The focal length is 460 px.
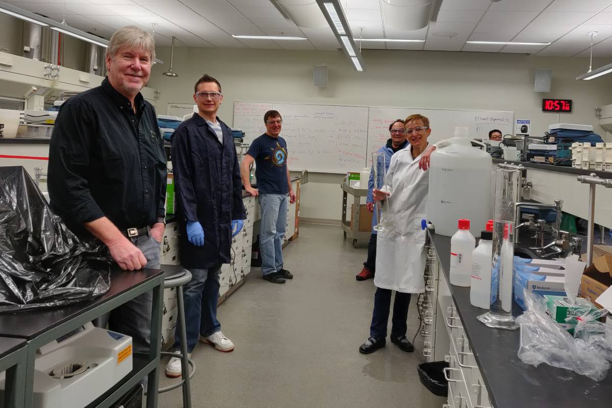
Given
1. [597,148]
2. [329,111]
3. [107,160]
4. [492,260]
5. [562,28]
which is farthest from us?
[329,111]

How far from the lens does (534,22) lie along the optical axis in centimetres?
497

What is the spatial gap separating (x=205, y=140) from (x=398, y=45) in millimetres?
4868

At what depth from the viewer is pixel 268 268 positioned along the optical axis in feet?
13.3

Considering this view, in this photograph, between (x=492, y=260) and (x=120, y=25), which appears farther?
(x=120, y=25)

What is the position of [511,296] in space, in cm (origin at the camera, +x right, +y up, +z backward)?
(52, -23, -114)

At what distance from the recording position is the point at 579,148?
9.14ft

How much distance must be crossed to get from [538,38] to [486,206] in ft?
14.5

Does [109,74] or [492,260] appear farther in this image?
[109,74]

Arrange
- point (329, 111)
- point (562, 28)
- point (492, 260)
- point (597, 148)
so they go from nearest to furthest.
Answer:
point (492, 260) < point (597, 148) < point (562, 28) < point (329, 111)

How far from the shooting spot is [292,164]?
7.14m

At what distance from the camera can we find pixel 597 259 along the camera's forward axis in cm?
122

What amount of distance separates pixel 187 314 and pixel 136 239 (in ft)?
2.90

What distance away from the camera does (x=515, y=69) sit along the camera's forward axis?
665 centimetres

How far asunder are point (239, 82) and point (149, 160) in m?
5.85

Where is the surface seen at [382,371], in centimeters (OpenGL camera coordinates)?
(41, -90, -246)

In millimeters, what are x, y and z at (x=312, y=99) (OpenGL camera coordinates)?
(99, 1618, -7070)

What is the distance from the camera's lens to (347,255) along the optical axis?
518 centimetres

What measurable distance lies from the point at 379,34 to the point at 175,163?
4.42 metres

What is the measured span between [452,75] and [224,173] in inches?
211

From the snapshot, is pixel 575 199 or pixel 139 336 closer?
pixel 139 336

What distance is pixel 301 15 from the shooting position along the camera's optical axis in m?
4.52

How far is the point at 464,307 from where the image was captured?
1242mm
